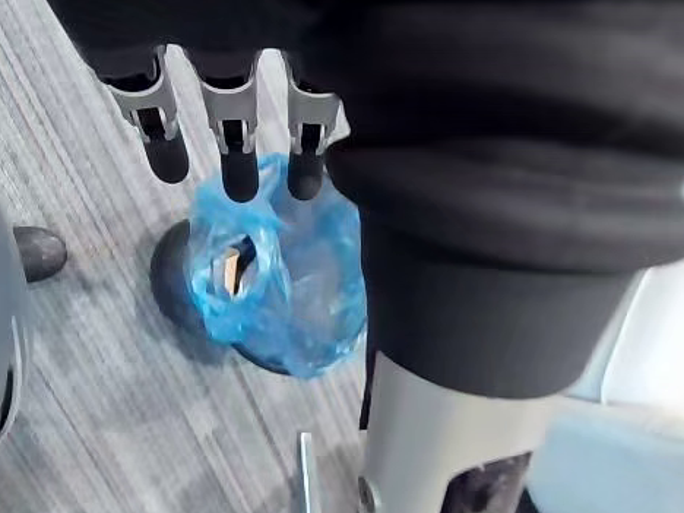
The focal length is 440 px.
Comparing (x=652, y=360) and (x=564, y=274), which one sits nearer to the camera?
(x=564, y=274)

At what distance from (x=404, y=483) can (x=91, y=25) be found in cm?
9.8

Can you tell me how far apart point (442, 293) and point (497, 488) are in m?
0.037

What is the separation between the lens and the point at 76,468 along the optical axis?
531 mm

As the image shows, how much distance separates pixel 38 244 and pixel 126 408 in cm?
23.5

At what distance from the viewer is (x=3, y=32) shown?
1.575 ft

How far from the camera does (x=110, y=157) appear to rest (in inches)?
21.37

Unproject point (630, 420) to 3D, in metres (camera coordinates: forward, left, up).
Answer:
(0.676, -0.428, -0.244)

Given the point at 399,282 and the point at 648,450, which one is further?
the point at 648,450

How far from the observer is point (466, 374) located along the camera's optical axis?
6.3 centimetres

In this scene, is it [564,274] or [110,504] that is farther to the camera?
[110,504]

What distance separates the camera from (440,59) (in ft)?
0.176

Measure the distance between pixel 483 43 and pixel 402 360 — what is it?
1.76 inches

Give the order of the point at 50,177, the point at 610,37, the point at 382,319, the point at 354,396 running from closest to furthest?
1. the point at 610,37
2. the point at 382,319
3. the point at 50,177
4. the point at 354,396

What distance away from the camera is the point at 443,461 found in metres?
0.071

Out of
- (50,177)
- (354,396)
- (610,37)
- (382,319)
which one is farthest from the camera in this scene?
(354,396)

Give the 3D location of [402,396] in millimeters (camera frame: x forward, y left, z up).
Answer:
(71, -10, -22)

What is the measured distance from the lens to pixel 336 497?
2.442 ft

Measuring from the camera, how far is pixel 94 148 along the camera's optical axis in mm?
532

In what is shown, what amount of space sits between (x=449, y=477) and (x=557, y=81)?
0.196ft

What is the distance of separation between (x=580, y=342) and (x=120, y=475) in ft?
2.140

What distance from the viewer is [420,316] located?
0.064 m

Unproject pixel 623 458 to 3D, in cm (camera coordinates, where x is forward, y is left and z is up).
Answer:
(73.5, -45.4, -32.7)
